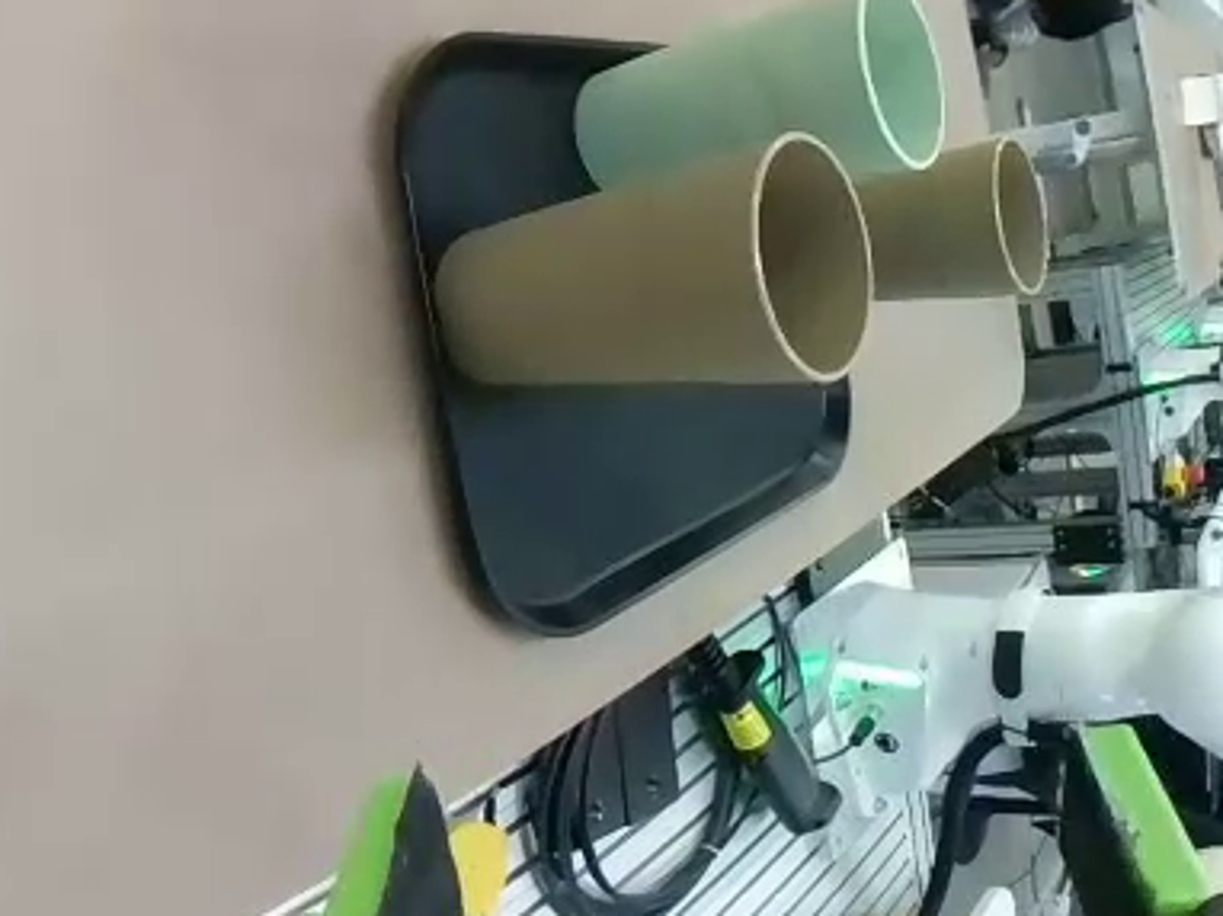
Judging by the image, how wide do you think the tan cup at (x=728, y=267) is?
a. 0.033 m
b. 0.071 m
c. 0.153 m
b.
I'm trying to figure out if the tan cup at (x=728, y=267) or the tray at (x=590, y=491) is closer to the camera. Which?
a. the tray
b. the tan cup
b.
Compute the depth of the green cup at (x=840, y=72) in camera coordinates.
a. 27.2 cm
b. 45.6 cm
b.
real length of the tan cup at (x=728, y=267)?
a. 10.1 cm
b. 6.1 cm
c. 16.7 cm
c.
